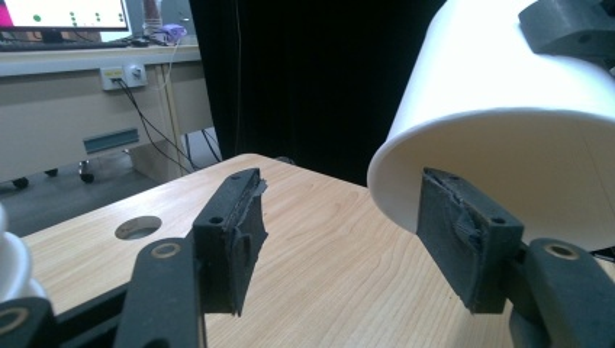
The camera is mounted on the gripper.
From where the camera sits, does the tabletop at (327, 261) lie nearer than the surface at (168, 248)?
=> No.
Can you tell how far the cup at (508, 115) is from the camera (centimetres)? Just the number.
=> 9
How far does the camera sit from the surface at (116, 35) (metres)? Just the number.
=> 1.52
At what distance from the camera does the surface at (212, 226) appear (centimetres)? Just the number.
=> 7
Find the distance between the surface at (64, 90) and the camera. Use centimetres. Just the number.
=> 114
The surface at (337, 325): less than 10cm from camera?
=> No.
